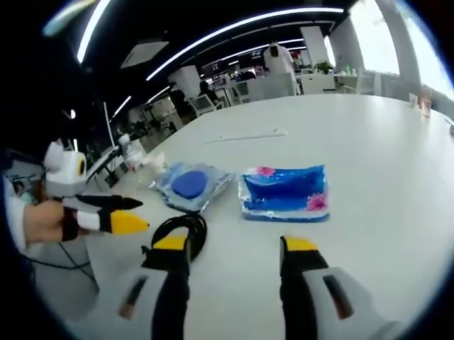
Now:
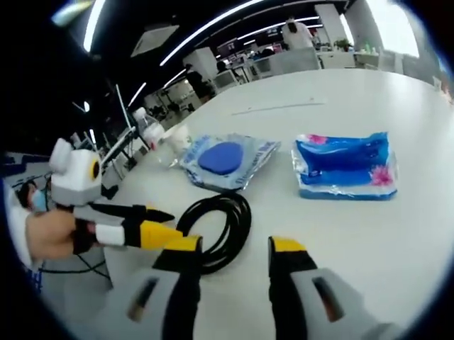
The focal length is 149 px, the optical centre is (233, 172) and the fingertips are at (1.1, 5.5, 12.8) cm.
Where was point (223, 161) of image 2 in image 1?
[190, 187]
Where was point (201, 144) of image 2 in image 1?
[175, 170]
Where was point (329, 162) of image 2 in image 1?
[270, 191]
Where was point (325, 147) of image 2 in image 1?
[268, 179]
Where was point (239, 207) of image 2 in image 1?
[199, 225]
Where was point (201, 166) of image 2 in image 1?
[173, 190]
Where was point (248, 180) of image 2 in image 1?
[205, 204]
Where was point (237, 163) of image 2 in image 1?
[201, 189]
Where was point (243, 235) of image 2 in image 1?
[198, 248]
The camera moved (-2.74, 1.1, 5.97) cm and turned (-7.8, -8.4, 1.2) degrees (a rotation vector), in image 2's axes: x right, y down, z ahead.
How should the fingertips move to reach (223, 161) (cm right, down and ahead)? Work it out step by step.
Match in image 1: (190, 187)
Lens distortion: too large to triangulate
Depth ~ 25.8 cm
Right of the camera = (x - centre x) * depth / focal length = (223 - 233) * 25.8 / 149 = -1.7 cm
Down from the camera = (y - centre y) * depth / focal length = (161 - 172) * 25.8 / 149 = -1.9 cm
From the fingertips = (right, down, depth) - fingertips = (-1.7, -1.9, 25.8) - (1.1, 5.5, 12.8) = (-2.8, -7.4, 13.0) cm
Between the fingers? no
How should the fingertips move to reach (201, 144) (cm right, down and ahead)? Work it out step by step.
Match in image 1: (175, 170)
Lens distortion: small
With the camera's turn undone = (175, 170) rotated by (7.8, 8.4, -1.2) degrees = (198, 151)
Disparity in y = 151 - 144 = 7 px, too small to triangulate
Depth ~ 34.4 cm
Right of the camera ~ -7.6 cm
Down from the camera ~ -6.7 cm
From the fingertips = (right, down, depth) - fingertips = (-7.6, -6.7, 34.4) - (1.1, 5.5, 12.8) = (-8.7, -12.2, 21.6) cm
Between the fingers? no
